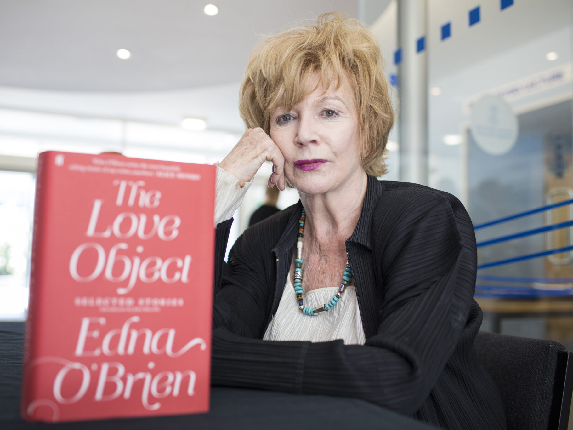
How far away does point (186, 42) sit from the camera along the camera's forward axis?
177 inches

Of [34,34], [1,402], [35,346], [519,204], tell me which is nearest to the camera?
[35,346]

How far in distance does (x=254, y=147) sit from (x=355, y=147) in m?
0.31

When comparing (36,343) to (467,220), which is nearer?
(36,343)

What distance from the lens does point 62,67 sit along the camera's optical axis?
17.1 ft

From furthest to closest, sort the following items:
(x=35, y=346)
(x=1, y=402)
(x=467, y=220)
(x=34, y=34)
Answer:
(x=34, y=34) > (x=467, y=220) > (x=1, y=402) > (x=35, y=346)

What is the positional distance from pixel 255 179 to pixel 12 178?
4.15 m

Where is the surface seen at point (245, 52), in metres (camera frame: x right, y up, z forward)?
(-0.43, 1.70, 4.79)

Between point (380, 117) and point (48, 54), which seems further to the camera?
point (48, 54)

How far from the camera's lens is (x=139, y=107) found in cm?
686

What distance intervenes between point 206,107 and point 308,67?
6.06 m

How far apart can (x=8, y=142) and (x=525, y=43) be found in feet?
23.9

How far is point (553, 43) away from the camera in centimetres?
241

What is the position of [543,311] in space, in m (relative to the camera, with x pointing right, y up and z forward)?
(1.42, -0.53, 2.57)

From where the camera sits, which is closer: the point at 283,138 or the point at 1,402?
the point at 1,402

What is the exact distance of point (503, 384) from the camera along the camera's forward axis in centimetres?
104

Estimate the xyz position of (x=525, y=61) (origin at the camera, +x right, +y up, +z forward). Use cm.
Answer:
(132, 85, 256)

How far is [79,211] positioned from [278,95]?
0.74 m

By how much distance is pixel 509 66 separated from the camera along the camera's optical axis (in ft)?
8.68

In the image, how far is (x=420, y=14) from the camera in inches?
129

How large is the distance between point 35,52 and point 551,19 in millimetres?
4676

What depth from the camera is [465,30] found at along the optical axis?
9.37 ft

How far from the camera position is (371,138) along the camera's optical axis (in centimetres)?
123
